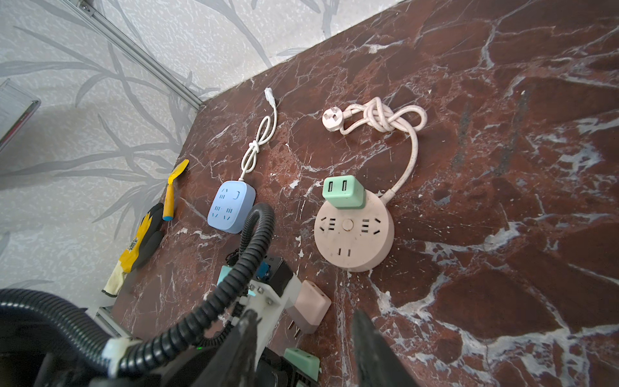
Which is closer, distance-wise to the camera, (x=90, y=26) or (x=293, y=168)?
(x=293, y=168)

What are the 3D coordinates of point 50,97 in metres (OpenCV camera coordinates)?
(-0.670, -0.245, 0.581)

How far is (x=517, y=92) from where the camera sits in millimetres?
260

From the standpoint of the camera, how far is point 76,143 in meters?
0.621

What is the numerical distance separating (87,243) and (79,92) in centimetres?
40.8

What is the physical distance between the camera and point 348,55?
46.2 centimetres

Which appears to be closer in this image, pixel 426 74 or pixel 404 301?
pixel 404 301

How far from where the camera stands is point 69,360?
0.384 ft

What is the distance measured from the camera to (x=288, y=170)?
429 millimetres

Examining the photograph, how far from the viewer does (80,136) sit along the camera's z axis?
0.627 m

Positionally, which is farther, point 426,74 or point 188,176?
point 188,176

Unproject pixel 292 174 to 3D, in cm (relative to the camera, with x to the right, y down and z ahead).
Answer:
(-1.7, -3.7, 41.6)

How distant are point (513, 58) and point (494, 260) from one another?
24.4 cm

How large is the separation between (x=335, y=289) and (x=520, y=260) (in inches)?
7.51

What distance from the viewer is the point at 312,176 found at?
0.387 metres

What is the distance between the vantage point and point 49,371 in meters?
0.114

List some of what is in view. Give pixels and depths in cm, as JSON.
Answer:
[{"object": "round pink power strip", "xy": [353, 234], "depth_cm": 27.2}, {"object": "pink adapter", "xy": [309, 306], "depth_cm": 27.1}]

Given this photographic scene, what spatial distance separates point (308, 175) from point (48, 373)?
0.337 m
